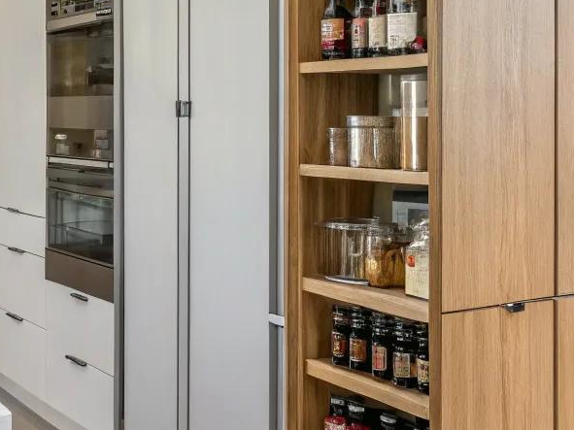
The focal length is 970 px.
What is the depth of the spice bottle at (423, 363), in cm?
200.8
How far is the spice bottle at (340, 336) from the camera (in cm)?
226.0
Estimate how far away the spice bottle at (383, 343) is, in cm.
211.7
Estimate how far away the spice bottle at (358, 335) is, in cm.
220.1
